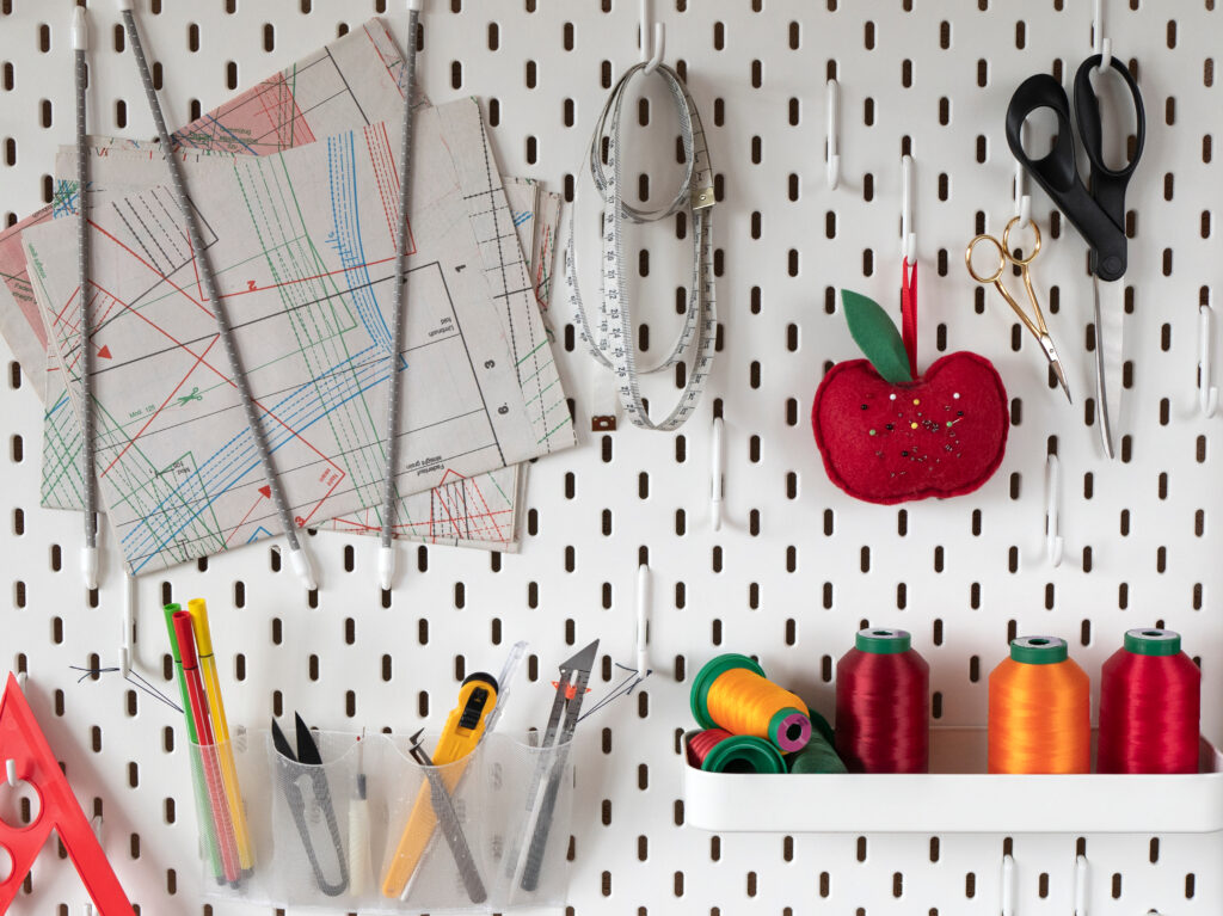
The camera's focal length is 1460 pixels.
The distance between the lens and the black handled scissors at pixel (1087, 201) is 0.777 metres.
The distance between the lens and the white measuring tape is 0.771 metres.
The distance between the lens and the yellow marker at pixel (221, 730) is 0.779 metres.
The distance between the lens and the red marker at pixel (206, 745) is 0.775 metres.
